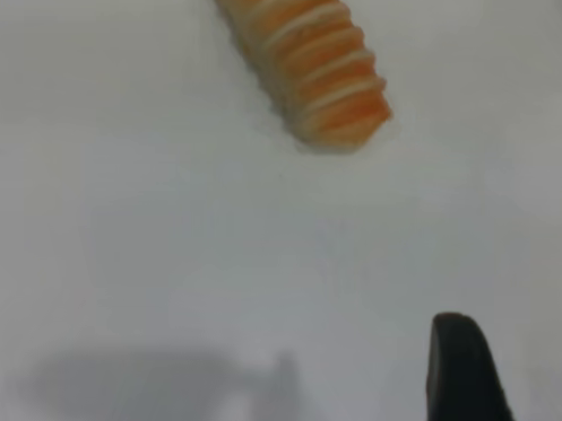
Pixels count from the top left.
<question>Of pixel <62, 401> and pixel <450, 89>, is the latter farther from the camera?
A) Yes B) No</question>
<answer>A</answer>
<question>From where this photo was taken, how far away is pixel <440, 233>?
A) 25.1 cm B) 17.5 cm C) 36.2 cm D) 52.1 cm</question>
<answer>C</answer>
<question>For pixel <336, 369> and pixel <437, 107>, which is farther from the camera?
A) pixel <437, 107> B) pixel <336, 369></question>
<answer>A</answer>
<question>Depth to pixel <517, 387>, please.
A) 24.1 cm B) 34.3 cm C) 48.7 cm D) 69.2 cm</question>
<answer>B</answer>
